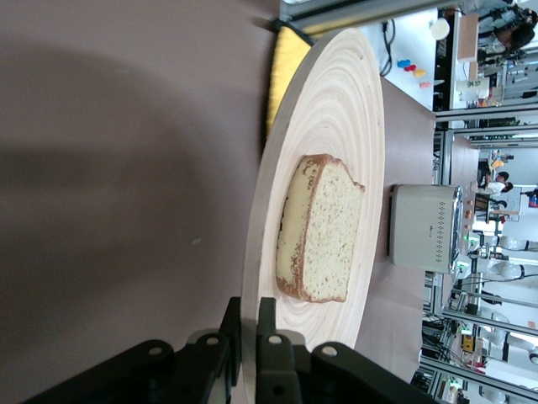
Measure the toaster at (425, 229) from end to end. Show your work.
True size ≈ 24.0 cm
Endpoints: (423, 269), (428, 185)
Apparent size = √((428 − 423)² + (269 − 185)²) = 84 px
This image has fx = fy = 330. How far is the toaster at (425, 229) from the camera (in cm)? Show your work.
Distance from the camera = focal length × true size ÷ apparent size = 330 × 24.0 ÷ 84 = 94.3 cm
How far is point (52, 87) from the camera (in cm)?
23.8
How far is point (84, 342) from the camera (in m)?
0.268
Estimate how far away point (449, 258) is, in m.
0.882
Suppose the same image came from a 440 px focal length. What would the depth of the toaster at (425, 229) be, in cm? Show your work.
Distance from the camera = focal length × true size ÷ apparent size = 440 × 24.0 ÷ 84 = 125.7 cm
